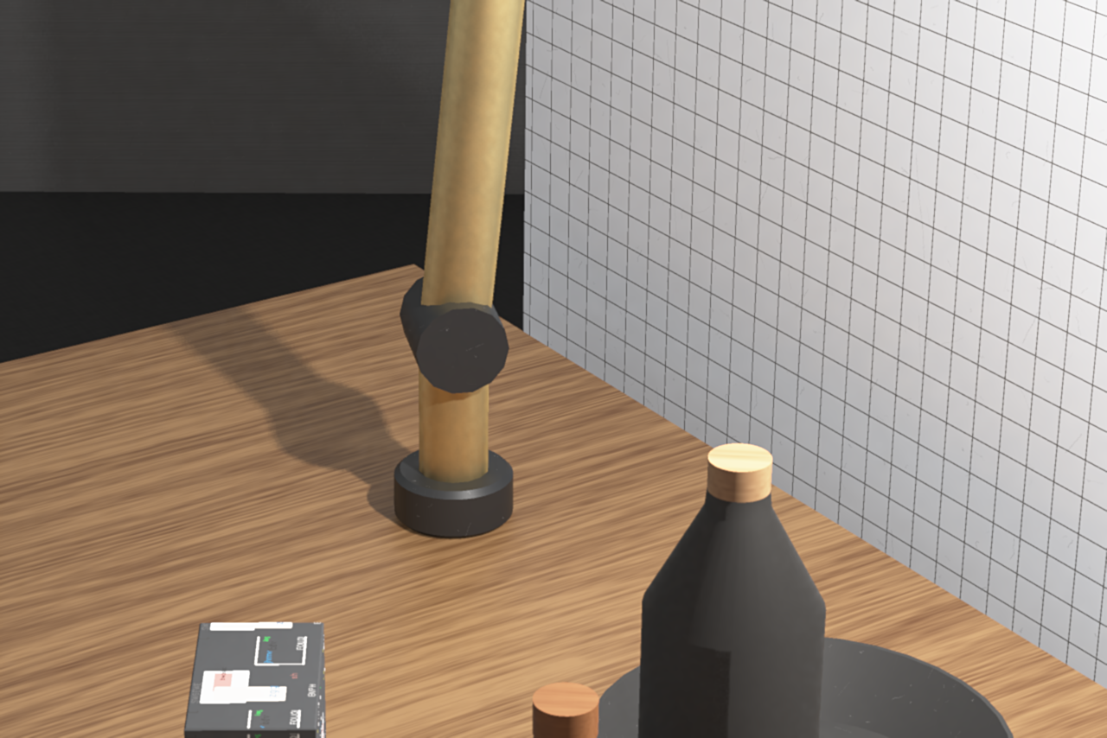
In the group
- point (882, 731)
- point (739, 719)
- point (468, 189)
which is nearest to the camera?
point (739, 719)

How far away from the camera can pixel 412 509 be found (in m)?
2.03

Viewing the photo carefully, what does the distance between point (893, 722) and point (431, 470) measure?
38.6 centimetres

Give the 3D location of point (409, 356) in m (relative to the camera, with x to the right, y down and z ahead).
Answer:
(-0.107, -0.009, 2.303)

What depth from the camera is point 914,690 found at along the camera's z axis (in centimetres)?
180.4

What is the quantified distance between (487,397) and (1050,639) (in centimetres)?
41.7

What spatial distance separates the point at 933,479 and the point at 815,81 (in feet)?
0.95

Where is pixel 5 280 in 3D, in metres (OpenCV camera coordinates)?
(-0.843, -0.136, 4.758)

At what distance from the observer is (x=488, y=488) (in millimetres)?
2029

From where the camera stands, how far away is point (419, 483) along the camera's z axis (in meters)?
2.03

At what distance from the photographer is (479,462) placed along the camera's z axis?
203.6 centimetres

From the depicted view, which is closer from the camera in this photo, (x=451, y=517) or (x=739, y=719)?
(x=739, y=719)

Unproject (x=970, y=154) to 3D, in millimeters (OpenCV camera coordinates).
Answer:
(275, -142, 2041)

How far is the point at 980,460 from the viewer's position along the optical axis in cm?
210.5

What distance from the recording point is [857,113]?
6.995 ft

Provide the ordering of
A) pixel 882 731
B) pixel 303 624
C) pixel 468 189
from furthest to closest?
pixel 468 189
pixel 882 731
pixel 303 624

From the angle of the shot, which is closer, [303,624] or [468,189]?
[303,624]

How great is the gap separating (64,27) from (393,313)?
2.74 meters

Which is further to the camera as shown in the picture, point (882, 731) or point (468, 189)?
point (468, 189)

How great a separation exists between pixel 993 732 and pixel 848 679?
0.11 m

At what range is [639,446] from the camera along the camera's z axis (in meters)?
2.17

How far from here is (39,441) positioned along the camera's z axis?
2163 mm

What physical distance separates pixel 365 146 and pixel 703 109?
283.4cm
